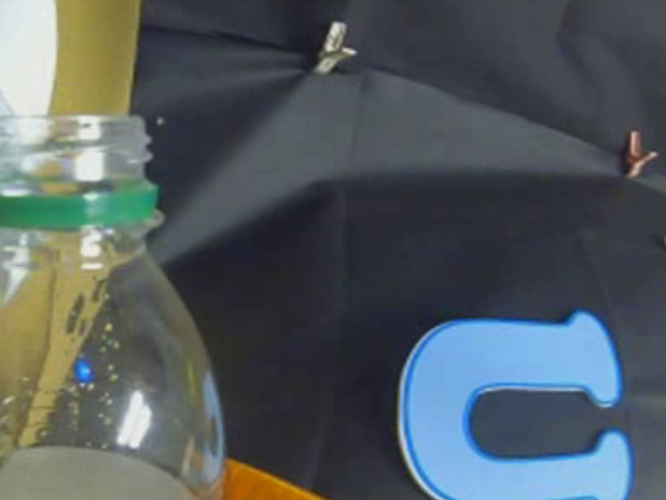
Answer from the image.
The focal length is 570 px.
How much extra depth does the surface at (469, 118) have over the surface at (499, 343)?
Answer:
11 cm
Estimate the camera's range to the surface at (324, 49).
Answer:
60 cm
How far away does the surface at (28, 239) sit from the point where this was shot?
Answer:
7 cm
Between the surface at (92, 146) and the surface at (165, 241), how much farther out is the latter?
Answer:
45 cm
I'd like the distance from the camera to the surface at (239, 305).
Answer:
51 cm
